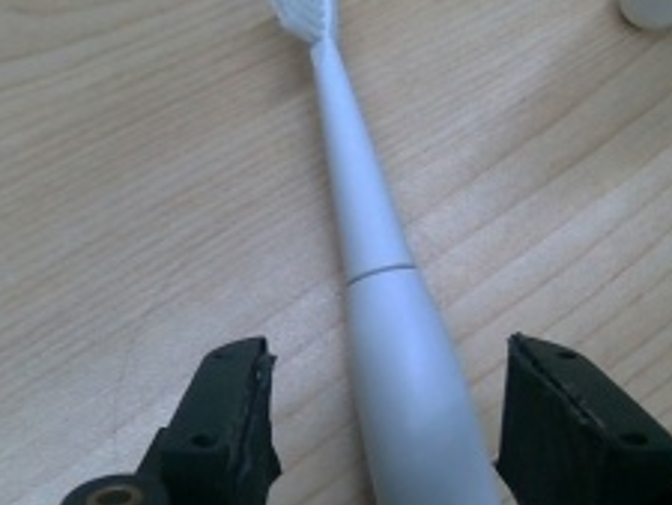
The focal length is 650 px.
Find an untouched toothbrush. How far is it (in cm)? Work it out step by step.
Pixel: (416, 443)
Edges: (349, 367), (451, 343)
Apparent size = sqrt((451 - 349)^2 + (367 - 343)^2) = 105 px
Real size: about 2.2 cm
Depth = focal length * real size / apparent size = 650 * 2.2 / 105 = 13.6 cm
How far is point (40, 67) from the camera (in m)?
0.160
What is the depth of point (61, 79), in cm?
16.0
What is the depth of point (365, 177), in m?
0.148
